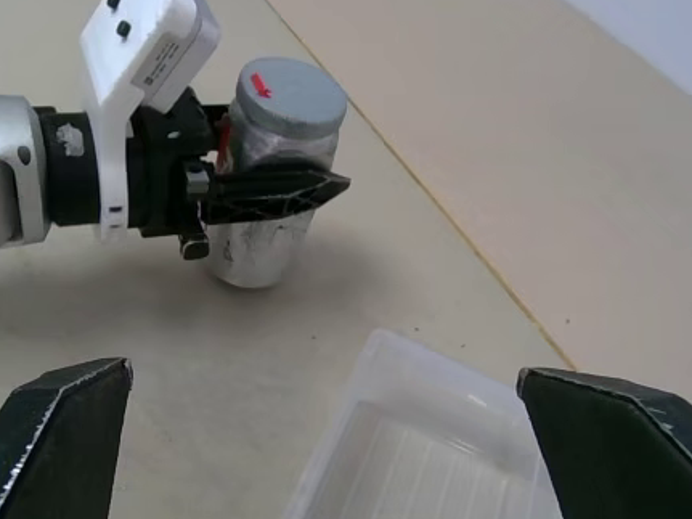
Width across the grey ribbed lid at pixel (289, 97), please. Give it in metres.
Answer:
0.050
